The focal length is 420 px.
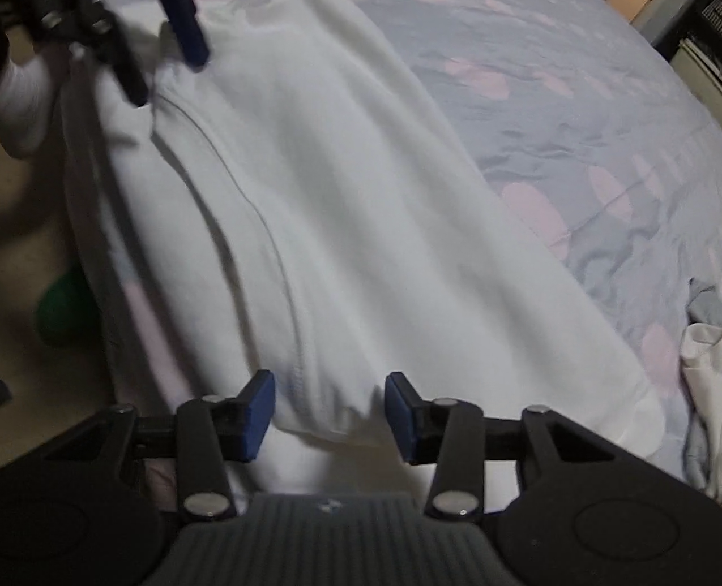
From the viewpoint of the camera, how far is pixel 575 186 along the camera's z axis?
36.1cm

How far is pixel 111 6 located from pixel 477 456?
450mm

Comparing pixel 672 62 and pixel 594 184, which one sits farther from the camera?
pixel 672 62

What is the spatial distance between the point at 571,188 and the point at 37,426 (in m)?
0.837

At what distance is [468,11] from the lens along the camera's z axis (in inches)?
18.90

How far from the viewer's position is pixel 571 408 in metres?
0.189

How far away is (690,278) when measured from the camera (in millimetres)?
391

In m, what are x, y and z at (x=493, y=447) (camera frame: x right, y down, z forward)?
(0.031, 0.036, 0.091)

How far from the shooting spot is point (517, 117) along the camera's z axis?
0.377m

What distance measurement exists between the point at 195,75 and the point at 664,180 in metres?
0.602

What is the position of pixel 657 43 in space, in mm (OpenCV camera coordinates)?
(1678, -1368, 1610)

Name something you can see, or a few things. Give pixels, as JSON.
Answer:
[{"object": "white folded cotton garment", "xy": [339, 216]}]

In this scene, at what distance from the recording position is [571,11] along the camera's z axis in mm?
756

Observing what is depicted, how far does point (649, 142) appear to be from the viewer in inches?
20.56

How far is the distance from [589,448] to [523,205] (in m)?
0.275

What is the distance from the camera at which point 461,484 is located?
0.064 metres

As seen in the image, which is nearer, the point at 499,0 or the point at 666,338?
the point at 666,338

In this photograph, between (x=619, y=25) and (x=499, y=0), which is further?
(x=619, y=25)
